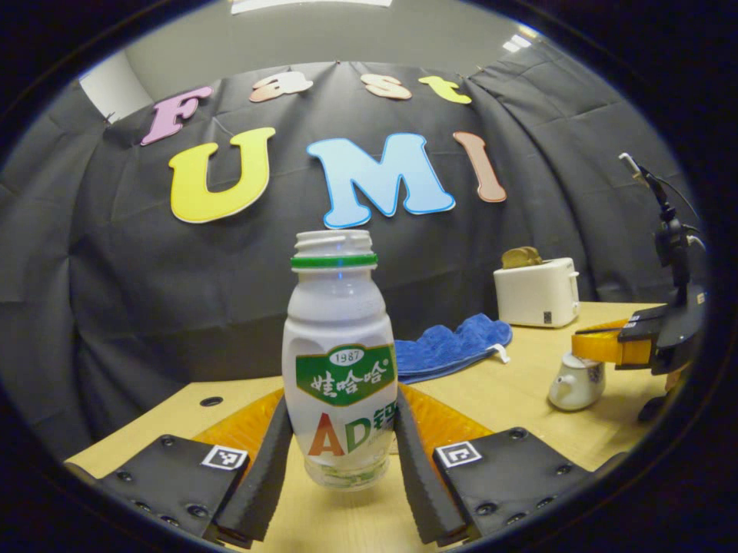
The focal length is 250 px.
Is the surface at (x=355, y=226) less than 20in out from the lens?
No
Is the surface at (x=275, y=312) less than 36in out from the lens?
Yes
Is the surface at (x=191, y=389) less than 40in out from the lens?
Yes
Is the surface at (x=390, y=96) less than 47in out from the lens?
Yes
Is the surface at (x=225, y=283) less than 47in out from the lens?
Yes
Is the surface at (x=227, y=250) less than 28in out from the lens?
Yes
